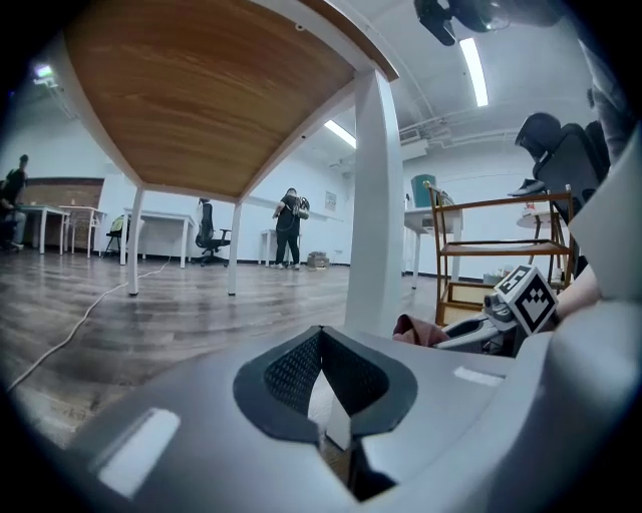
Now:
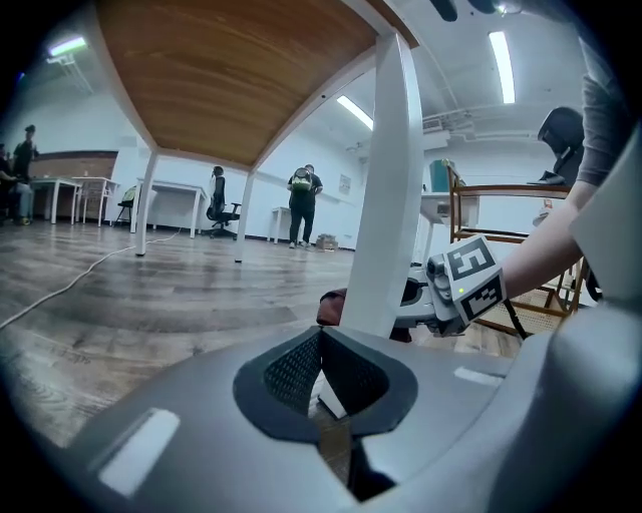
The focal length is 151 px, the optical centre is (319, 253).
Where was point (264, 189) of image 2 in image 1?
[251, 212]
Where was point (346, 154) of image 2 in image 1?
[330, 171]
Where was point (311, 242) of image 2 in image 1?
[302, 262]
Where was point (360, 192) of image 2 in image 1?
[347, 209]
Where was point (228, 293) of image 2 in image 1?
[226, 334]
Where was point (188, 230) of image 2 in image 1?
[178, 259]
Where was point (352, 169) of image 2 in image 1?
[337, 185]
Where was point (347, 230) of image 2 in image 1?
[337, 246]
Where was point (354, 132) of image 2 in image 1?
[336, 150]
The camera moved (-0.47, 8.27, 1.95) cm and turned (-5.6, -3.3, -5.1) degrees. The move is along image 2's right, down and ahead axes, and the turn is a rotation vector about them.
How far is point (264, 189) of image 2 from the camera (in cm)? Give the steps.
In image 1: (251, 212)
Lens distortion: small
Without the rotation = (251, 212) rotated by (5.6, 3.3, 5.1) degrees = (264, 191)
Disparity in y = 191 - 189 = 2 px, too small to triangulate
Depth ~ 298.1 cm
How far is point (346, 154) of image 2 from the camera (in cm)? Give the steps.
In image 1: (330, 171)
Lens distortion: too large to triangulate
Depth ~ 392.2 cm
